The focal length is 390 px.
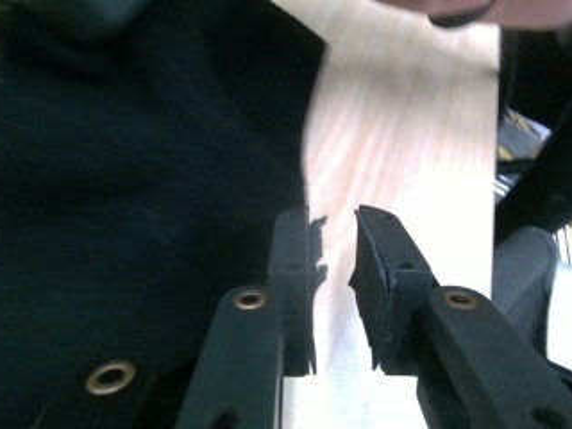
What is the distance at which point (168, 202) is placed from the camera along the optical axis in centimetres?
10.2

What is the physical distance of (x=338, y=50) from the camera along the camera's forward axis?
191 millimetres

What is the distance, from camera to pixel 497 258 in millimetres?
223

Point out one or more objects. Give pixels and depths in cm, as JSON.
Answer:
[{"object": "cloth", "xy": [113, 195], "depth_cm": 10.5}]

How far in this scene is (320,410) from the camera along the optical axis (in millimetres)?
109

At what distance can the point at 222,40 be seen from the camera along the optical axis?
162 millimetres

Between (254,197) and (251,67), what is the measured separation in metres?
0.075

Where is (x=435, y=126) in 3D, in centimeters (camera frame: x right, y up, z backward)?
(7.4, 4.4, -18.9)

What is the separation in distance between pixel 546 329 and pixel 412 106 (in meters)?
0.143

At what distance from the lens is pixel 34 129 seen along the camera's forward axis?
120 mm

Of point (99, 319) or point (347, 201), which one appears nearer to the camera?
point (99, 319)

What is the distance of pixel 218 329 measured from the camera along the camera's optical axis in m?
0.062

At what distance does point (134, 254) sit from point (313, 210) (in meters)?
0.065

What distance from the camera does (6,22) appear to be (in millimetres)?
132

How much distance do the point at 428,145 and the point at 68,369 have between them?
163 mm

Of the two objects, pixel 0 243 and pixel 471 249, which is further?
pixel 471 249

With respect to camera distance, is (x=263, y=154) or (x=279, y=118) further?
(x=279, y=118)

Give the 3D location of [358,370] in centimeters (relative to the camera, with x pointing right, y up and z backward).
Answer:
(2.2, -4.8, -11.8)
